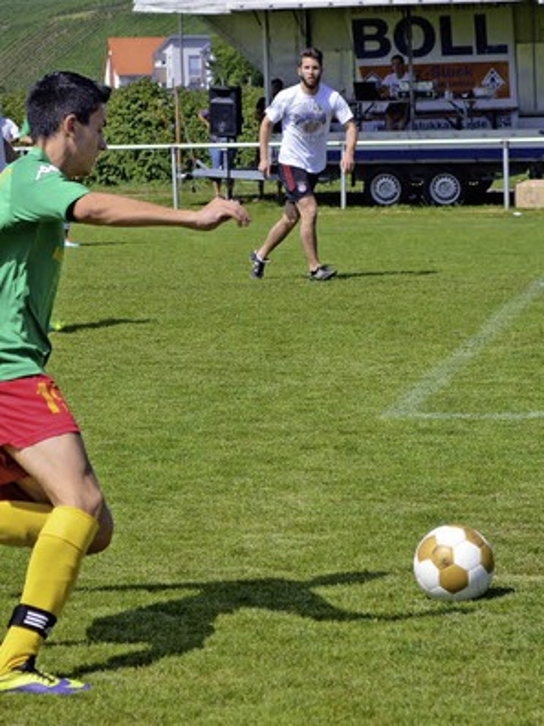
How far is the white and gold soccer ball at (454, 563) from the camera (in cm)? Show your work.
Edge pixels: (412, 563), (494, 563)
True size ≈ 28.1 cm
Size in the image = 494 − 412 = 82 px
Focal length ≈ 1850 px
Distance from the camera = focal length × true size ÷ size in the image = 1850 × 28.1 ÷ 82 = 634.0 cm
